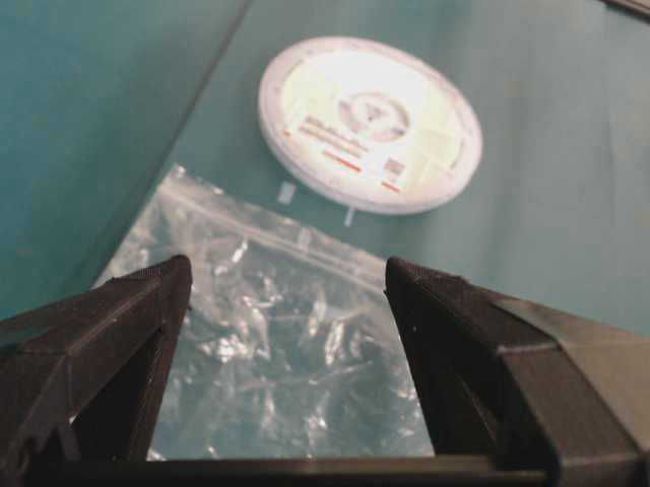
[request] How far is it from the spot at pixel <544, 114> over to the spot at pixel <306, 79>?
A. 19.5 cm
B. 9.9 cm
[reply] A. 19.5 cm
[request] how far apart the spot at pixel <69, 198> and the spot at pixel <423, 366>
A. 13.4 cm
B. 59.8 cm
C. 28.4 cm
[reply] C. 28.4 cm
[request] Does the spot at pixel <197, 97> fall at a range of less than 20 cm from the camera?
A. Yes
B. No
[reply] B. No
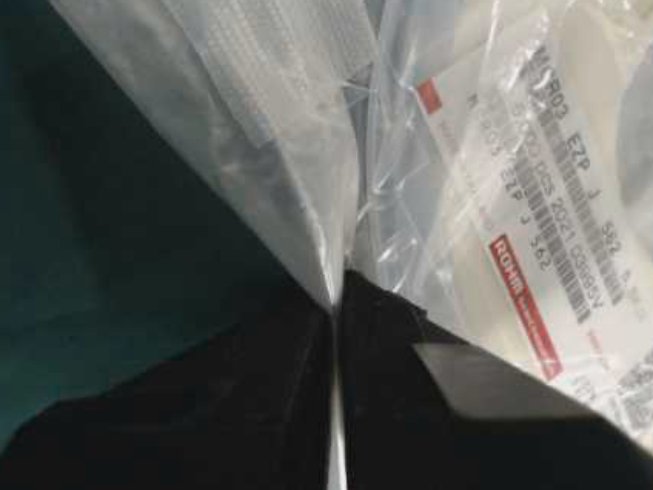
[request] How far is it from the spot at pixel <626, 367> over to the spot at pixel <53, 105>?
A. 6.2 cm
B. 11.8 cm
[reply] B. 11.8 cm
[request] how far apart the spot at pixel <382, 194> and the spot at pixel <140, 77>
A. 0.5 cm
B. 1.1 cm
C. 2.2 cm
D. 4.5 cm
[reply] D. 4.5 cm
[request] Does the spot at pixel <208, 63> fall at a range of less than 7 cm from the camera?
A. Yes
B. No
[reply] B. No
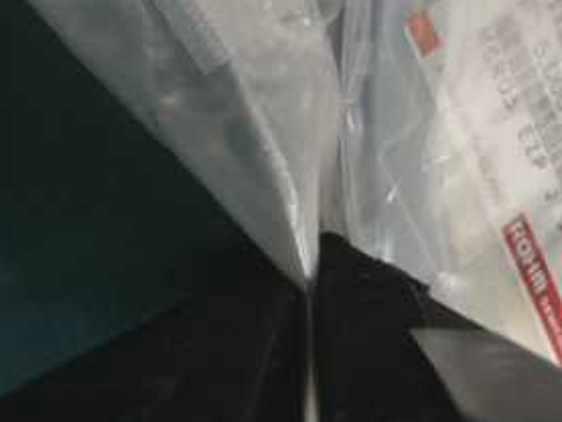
[request] How far is it from the spot at pixel <147, 37> over to the spot at pixel <43, 331>?
A. 8.8 cm
B. 5.6 cm
C. 3.6 cm
D. 13.9 cm
[reply] C. 3.6 cm
[request] how far apart the spot at pixel <153, 266> and the spot at pixel <536, 100>
A. 5.6 cm
B. 11.9 cm
[reply] A. 5.6 cm
[request] Does the spot at pixel <43, 331> fall at a range of less than 21 cm from the camera?
A. Yes
B. No
[reply] A. Yes
